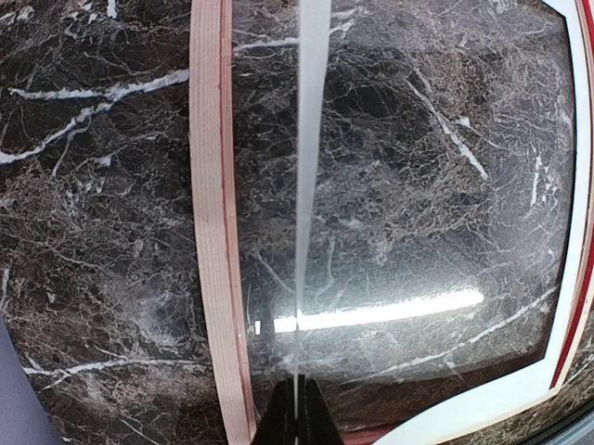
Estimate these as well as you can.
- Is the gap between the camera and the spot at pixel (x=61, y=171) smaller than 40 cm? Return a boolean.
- True
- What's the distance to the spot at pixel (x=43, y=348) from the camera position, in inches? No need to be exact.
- Around 7 in.
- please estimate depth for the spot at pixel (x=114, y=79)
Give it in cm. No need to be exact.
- Around 15 cm.
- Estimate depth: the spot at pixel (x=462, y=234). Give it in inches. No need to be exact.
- Around 7 in.
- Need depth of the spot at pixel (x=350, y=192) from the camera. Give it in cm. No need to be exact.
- Around 18 cm.
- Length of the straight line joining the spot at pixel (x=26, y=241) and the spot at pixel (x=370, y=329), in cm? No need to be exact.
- Around 24 cm.
